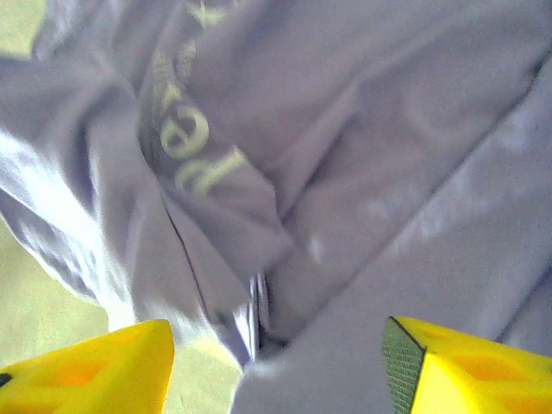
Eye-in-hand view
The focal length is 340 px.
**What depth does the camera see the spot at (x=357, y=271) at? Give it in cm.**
About 20.9 centimetres.

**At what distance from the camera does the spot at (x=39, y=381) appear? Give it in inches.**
The spot at (x=39, y=381) sits about 2.5 inches away.

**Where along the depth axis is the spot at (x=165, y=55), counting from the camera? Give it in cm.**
Around 24.4 centimetres.

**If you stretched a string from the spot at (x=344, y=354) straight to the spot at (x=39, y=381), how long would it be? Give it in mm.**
~173 millimetres

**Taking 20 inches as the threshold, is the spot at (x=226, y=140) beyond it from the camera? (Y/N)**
N

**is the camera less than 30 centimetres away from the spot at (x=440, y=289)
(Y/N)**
Y

